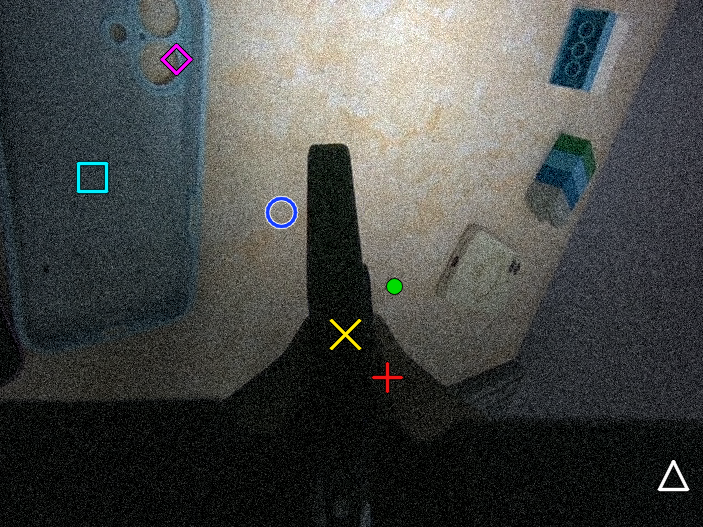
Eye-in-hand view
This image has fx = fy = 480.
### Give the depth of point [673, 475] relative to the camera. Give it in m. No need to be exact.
About 0.03 metres.

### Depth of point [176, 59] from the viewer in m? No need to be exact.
Estimated at 0.19 metres.

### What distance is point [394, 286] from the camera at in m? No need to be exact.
0.39 metres or so.

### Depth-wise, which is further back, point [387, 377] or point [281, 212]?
The more distant is point [281, 212].

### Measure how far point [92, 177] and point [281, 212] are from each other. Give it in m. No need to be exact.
That's roughly 0.10 metres.

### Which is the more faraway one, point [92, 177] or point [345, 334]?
Point [92, 177] is more distant.

